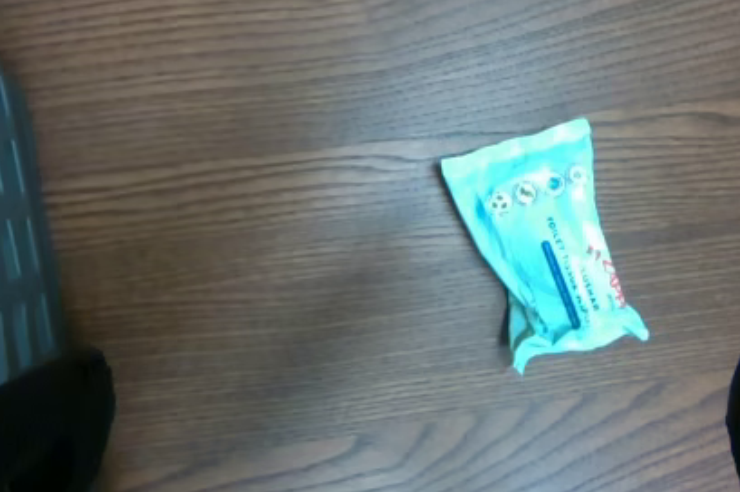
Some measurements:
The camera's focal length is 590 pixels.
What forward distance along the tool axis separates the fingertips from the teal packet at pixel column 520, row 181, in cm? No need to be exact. 22 cm or so.
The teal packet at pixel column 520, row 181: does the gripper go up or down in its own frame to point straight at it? Move the gripper down.
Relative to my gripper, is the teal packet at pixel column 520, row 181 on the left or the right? Right, as far as I can tell.
